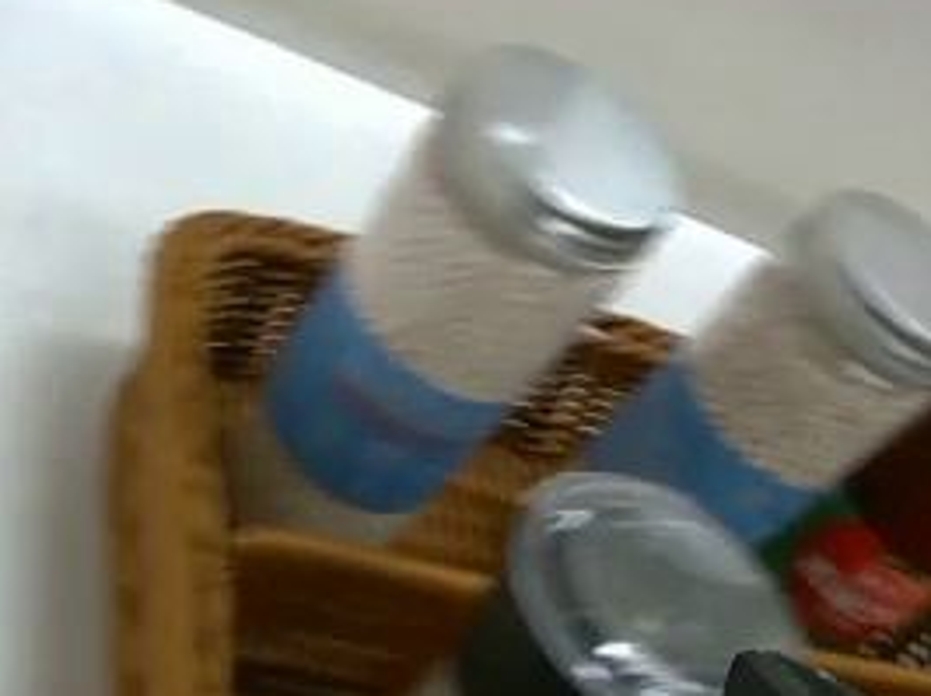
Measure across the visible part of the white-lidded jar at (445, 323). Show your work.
Physical size ≈ 5.6 cm
Edges: (350, 243), (524, 389)
Size in pixels = sqrt((524 - 350)^2 + (389 - 243)^2) = 227 px
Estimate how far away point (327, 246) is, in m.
0.408
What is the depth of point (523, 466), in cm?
47.3
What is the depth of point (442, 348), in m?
0.325
